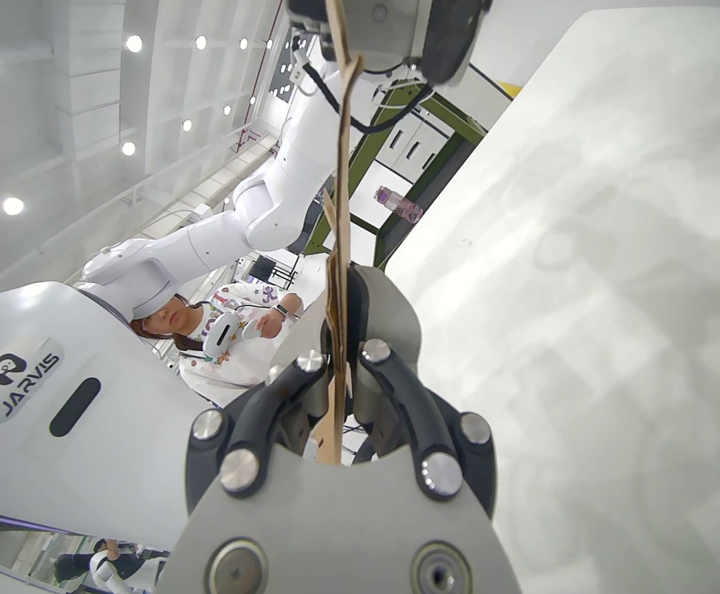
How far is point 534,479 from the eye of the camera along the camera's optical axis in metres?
0.196

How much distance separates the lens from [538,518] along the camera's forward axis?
7.06 inches

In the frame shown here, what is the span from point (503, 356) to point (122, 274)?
587mm

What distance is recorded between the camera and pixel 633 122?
23.1cm

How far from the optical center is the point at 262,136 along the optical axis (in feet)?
20.720

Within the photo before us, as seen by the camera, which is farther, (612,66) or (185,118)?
(185,118)

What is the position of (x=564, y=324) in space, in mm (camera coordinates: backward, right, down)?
(-230, 189, 44)

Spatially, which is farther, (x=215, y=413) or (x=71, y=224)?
(x=71, y=224)

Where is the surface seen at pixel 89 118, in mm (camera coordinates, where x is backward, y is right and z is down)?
(-3351, -3678, -2162)

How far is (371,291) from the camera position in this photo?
0.341 ft

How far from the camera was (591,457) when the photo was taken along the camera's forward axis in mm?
168

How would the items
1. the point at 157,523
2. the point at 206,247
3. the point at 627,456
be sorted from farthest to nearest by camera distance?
1. the point at 206,247
2. the point at 157,523
3. the point at 627,456

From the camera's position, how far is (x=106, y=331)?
340 millimetres

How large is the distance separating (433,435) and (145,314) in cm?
59.4

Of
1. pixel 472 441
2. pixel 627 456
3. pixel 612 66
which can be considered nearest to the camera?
pixel 472 441

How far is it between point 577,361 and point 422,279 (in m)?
0.307

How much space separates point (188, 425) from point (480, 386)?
0.403 m

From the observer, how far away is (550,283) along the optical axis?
0.259 meters

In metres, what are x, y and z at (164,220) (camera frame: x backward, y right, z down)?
(-5.031, -3.707, -1.088)

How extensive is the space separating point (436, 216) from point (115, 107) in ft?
17.385

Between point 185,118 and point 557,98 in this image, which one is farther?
point 185,118

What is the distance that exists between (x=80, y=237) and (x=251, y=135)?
13.409 feet

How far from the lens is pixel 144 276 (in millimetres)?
466
